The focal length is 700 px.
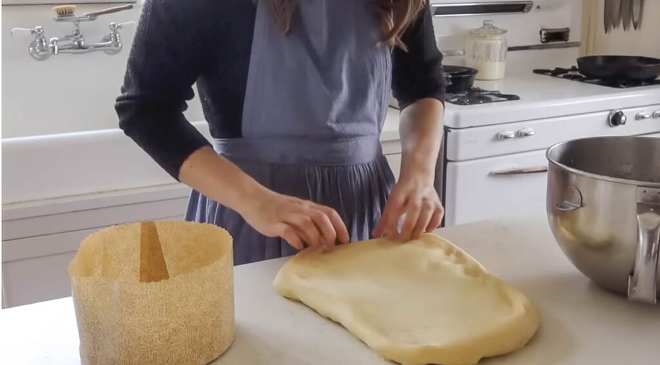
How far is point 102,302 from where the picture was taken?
1.83 feet

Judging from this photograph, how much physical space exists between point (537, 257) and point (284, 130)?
1.18 feet

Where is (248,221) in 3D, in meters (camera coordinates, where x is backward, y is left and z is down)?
(-0.80, 0.09, 0.04)

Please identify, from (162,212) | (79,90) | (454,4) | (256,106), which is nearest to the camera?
(256,106)

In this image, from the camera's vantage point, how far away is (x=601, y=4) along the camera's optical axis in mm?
2566

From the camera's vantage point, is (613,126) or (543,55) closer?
(613,126)

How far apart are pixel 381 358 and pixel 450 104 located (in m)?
1.32

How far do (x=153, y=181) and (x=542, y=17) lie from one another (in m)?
1.57

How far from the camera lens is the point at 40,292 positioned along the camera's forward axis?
143 centimetres

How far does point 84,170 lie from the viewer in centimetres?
145

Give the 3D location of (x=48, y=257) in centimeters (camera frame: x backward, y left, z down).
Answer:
(-141, 57, 15)

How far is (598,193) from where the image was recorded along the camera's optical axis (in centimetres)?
66

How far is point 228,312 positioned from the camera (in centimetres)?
61

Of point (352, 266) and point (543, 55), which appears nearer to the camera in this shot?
point (352, 266)

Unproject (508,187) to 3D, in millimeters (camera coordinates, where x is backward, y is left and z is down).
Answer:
(-1870, -479, 12)

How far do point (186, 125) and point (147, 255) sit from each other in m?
0.26

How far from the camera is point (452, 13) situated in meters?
2.26

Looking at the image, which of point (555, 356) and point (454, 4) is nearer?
point (555, 356)

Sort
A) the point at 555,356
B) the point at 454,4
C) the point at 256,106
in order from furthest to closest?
the point at 454,4 > the point at 256,106 > the point at 555,356

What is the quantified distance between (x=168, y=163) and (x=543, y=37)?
6.37 feet

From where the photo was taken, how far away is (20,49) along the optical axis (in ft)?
5.77

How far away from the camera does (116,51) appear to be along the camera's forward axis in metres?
1.87

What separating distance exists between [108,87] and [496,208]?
1.10 m
